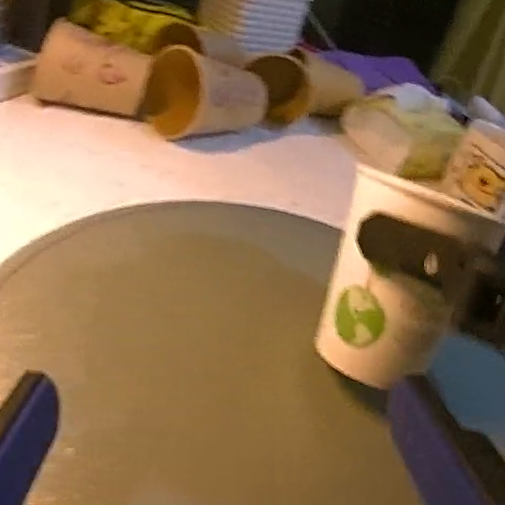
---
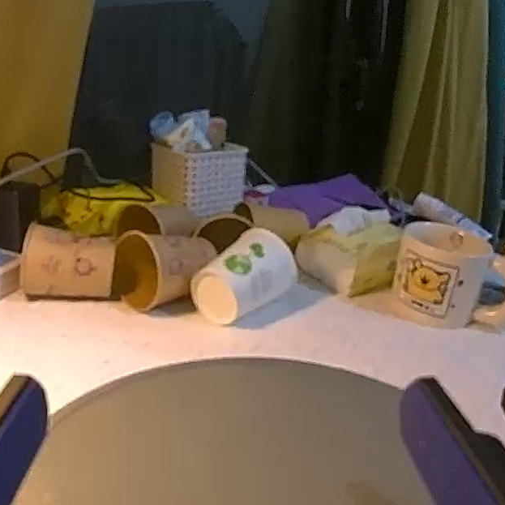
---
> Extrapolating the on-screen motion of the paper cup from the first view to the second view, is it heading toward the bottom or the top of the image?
the bottom
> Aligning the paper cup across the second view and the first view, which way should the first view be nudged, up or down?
down
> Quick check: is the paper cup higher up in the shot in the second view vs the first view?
no
